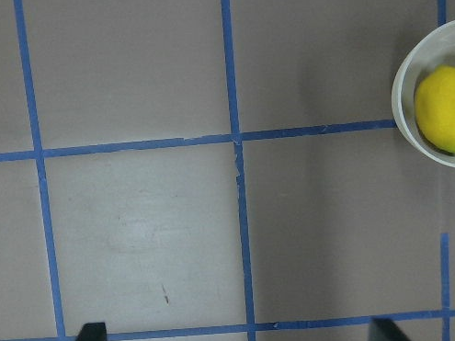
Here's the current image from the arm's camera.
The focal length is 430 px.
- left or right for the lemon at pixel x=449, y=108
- Right.
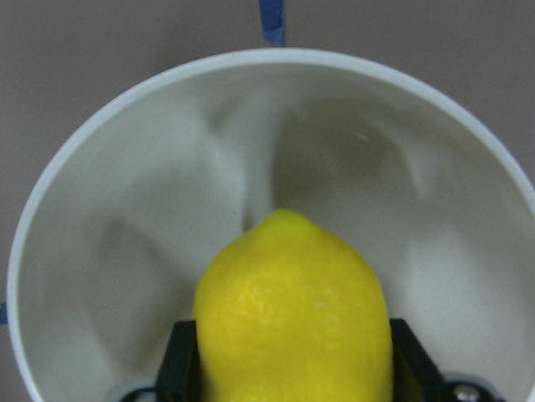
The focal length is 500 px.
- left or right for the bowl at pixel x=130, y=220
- Left.
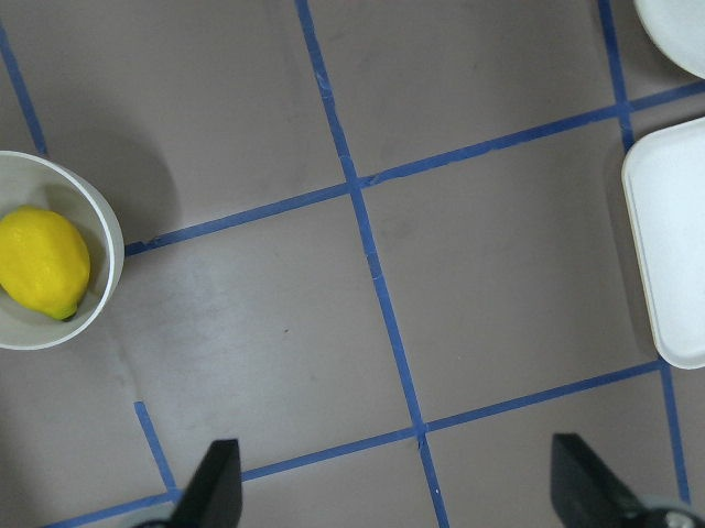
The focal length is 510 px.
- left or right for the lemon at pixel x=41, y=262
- Left.
